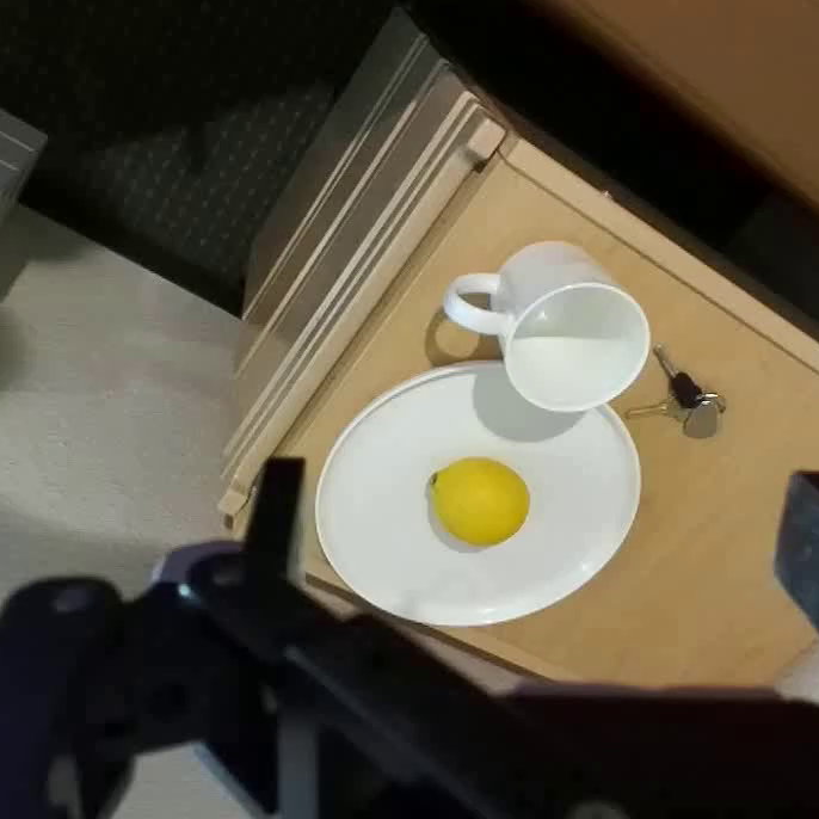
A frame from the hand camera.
Measured across, the lemon at pixel (479, 500) comes to 0.08 metres.
In the real scene, the white plate at pixel (393, 552) and the nightstand at pixel (733, 546) are separated by 0.31 metres, point to point.
